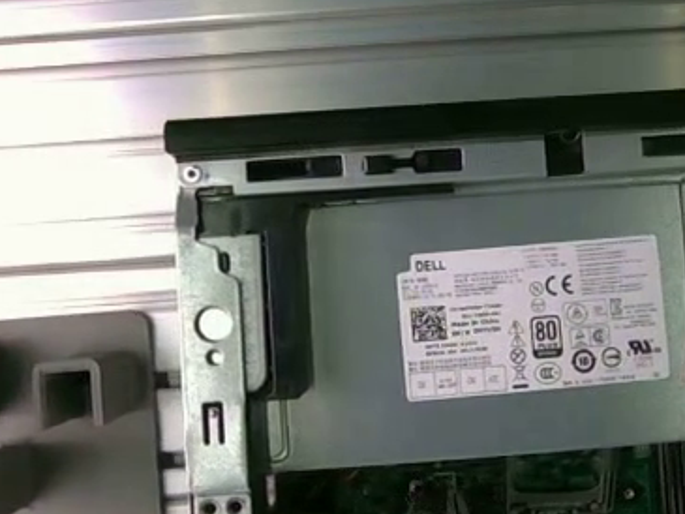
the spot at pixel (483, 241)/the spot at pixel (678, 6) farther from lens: The spot at pixel (678, 6).
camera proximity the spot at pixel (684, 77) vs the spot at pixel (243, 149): The spot at pixel (243, 149).
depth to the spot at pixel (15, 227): 388 mm.
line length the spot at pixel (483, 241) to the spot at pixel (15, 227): 269 mm.
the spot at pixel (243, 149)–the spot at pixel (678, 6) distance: 274 mm.
